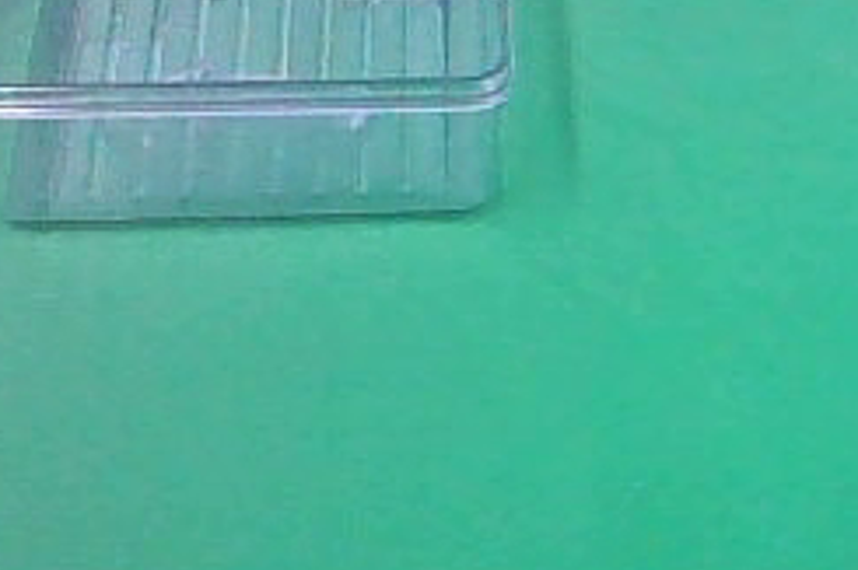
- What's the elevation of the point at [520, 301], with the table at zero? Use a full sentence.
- Relative to the table, the height of the point at [520, 301] is 0.000 m.
